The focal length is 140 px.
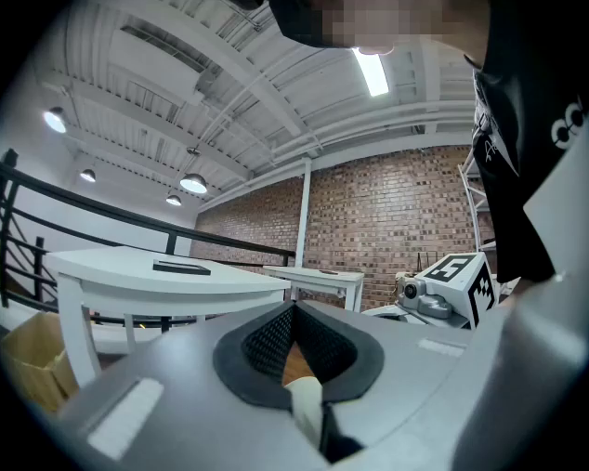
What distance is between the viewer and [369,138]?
185.3 cm

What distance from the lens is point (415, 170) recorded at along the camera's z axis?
4.685 ft

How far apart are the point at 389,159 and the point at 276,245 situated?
2.313 m

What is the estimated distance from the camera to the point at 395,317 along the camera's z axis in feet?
0.411

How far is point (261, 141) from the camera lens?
224.9 centimetres

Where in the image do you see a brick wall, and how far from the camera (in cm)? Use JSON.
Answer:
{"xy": [397, 222], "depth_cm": 149.7}

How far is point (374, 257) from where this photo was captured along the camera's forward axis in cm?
156.5

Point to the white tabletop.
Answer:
(100, 270)

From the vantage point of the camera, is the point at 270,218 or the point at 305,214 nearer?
the point at 305,214

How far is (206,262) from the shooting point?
76.1cm

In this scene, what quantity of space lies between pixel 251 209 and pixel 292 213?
1.254 meters

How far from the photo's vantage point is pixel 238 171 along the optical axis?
3.170m

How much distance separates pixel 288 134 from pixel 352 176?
55.40 inches

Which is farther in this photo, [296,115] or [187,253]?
[187,253]

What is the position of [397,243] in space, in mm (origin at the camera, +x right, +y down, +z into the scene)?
(1225, 103, 1455)

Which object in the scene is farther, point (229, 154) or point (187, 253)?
point (187, 253)

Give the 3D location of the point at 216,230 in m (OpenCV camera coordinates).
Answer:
(-2.395, -0.139, 4.006)

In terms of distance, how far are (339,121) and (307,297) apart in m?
2.608

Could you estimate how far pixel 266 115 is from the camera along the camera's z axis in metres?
1.851
